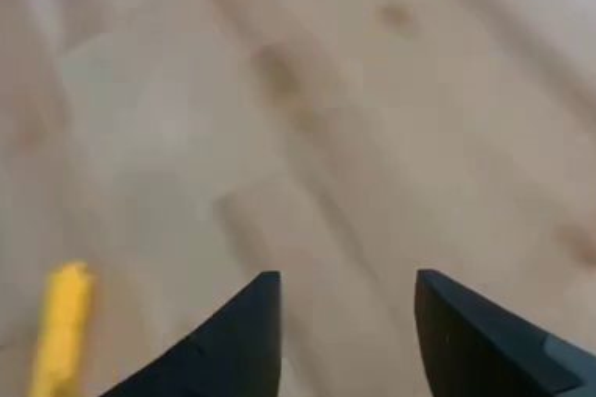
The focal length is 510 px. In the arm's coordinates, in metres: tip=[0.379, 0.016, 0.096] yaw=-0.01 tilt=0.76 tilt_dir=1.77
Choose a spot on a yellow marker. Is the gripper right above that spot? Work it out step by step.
Yellow marker: pixel (71, 282)
Going straight down, the gripper lands at: (387, 352)
Gap right in the image: about -0.133 m
Gap up in the image: about 0.030 m
Image right, in the arm's axes = (cos(yaw), sin(yaw)) = (cos(-0.01), sin(-0.01)) = (1.000, -0.010)
Image up, in the arm's axes = (-sin(yaw), cos(yaw)) = (0.010, 1.000)
Move = gap right * image right + gap up * image up = -0.133 * (1.000, -0.010) + 0.030 * (0.010, 1.000) = (-0.133, 0.031) m
Target = tip + move = (0.379, 0.016) + (-0.133, 0.031) = (0.246, 0.047) m
Length of the move = sqrt((-0.133)^2 + 0.031^2) = 0.137 m
Lined up (within 0.02 m)? 0.137 >= 0.02, so no
